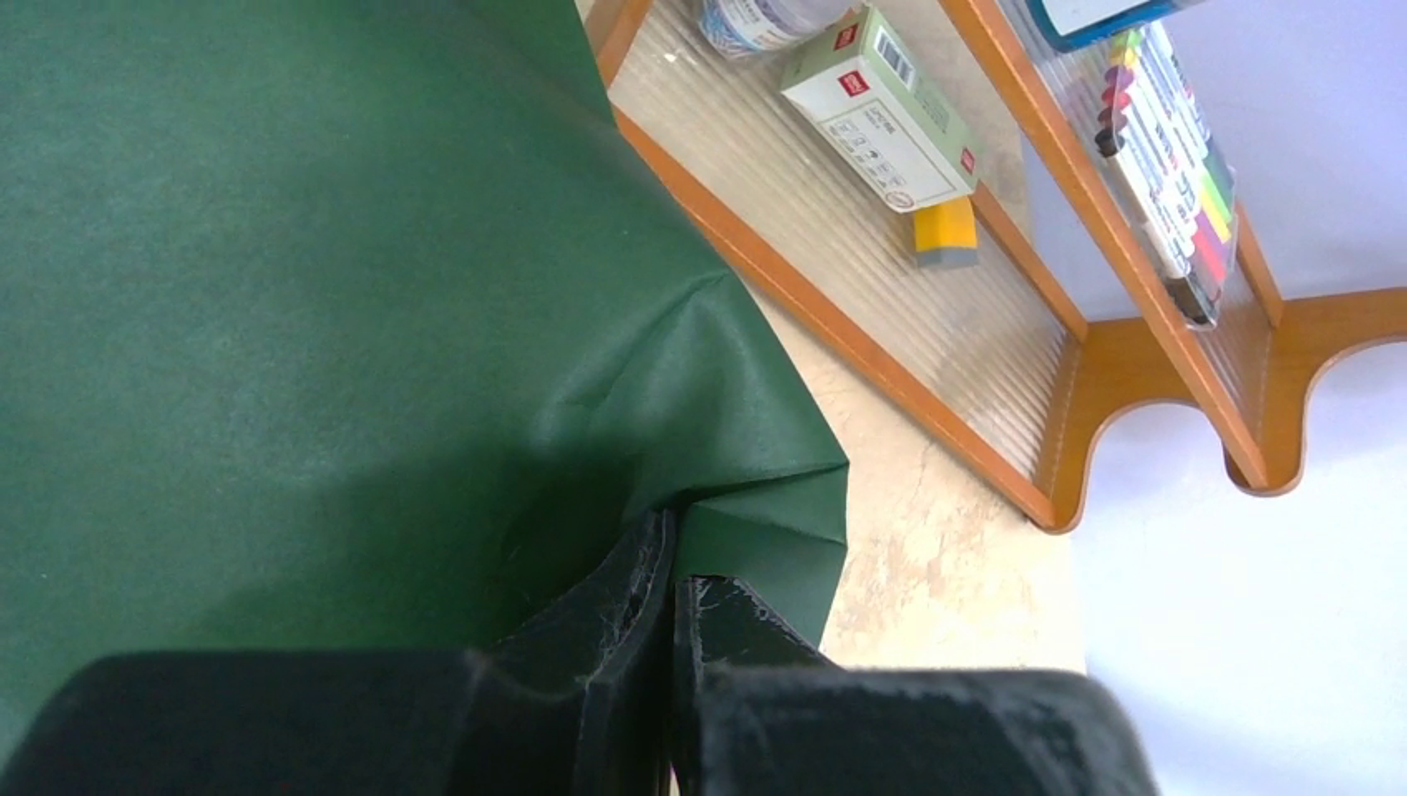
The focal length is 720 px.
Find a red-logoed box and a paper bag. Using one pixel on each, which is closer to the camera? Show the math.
Red-logoed box: pixel (876, 103), depth ≈ 36.3 cm
Paper bag: pixel (332, 299), depth ≈ 13.3 cm
Compare the depths: 13.3 < 36.3
Closer: paper bag
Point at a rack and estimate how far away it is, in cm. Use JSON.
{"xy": [1145, 365], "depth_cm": 57.1}
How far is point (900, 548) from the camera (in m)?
0.468
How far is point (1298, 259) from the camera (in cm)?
52.0
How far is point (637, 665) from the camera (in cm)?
7.4
